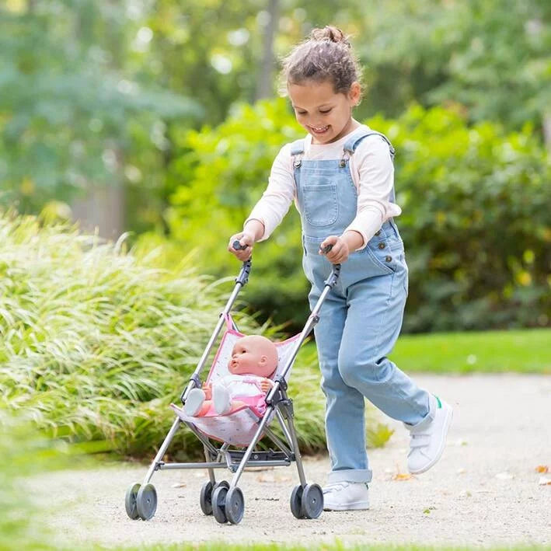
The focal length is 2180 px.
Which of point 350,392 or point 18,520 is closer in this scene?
point 18,520

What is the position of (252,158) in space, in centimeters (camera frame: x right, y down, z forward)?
(-26, -133, 2480)

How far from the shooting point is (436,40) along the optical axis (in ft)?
126

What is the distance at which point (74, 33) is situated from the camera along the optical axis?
37.3 m

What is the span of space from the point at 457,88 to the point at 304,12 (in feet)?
35.2

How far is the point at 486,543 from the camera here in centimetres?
699

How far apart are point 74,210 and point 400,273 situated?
33.9 metres

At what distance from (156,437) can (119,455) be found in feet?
0.74

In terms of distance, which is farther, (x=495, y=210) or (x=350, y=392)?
(x=495, y=210)

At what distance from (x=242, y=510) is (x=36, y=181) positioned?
86.6 ft

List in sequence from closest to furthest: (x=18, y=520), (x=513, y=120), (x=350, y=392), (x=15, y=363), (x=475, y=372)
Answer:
1. (x=18, y=520)
2. (x=350, y=392)
3. (x=15, y=363)
4. (x=475, y=372)
5. (x=513, y=120)

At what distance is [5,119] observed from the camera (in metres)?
38.5

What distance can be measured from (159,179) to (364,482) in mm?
48178

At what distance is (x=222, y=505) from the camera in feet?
25.1

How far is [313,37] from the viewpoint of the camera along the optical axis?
8.76 m

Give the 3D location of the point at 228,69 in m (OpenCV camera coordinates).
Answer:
(-1.22, -5.41, 57.16)

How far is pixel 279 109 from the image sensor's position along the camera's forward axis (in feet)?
86.1

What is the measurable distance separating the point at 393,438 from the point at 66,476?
3.24 metres

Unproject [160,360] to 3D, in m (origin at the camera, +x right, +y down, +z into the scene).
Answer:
(-0.60, 0.45, 11.41)

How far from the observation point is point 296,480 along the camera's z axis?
1016 cm

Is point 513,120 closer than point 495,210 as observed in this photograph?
No

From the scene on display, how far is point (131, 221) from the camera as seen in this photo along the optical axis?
56.3 meters

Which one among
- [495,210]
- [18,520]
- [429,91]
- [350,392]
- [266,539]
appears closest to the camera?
[18,520]
